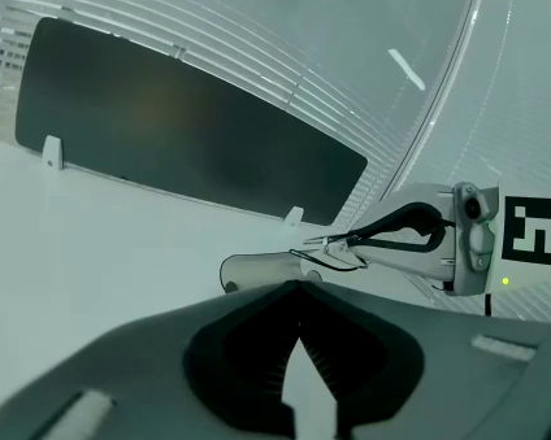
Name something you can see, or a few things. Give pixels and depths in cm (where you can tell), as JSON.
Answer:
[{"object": "case", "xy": [264, 269]}, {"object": "long dark panel", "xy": [183, 131], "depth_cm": 30.5}, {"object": "glasses", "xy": [330, 244]}]

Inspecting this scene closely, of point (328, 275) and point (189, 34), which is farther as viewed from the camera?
point (328, 275)

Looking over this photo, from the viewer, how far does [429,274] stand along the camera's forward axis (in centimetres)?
14.4

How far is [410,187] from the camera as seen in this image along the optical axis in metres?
0.168

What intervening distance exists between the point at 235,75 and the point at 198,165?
0.176 m

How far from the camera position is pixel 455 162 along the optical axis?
437 mm

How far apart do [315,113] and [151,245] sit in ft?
1.281

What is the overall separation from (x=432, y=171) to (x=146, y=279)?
747 mm

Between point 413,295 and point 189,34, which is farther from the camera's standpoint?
point 413,295

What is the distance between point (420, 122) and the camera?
484 mm

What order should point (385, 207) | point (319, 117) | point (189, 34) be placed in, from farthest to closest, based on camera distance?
1. point (319, 117)
2. point (189, 34)
3. point (385, 207)

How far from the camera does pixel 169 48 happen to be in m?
0.228

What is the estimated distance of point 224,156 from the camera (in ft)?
1.147

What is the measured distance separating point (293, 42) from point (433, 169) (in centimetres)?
55.9

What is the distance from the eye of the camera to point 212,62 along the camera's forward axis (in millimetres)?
262

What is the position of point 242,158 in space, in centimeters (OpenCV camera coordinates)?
(-6.5, -11.5, 36.1)

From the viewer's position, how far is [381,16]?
26.7 cm

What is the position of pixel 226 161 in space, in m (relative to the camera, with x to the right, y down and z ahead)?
(-0.094, -0.108, 0.356)
